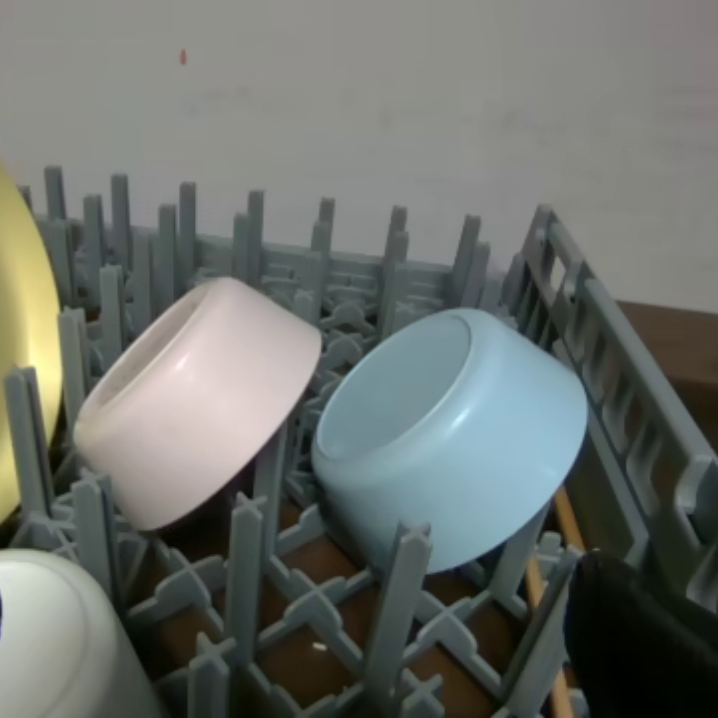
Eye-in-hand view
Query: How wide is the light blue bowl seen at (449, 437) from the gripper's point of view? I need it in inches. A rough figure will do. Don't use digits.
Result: Four inches.
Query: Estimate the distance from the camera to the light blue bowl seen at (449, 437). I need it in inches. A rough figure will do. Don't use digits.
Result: Nine inches.
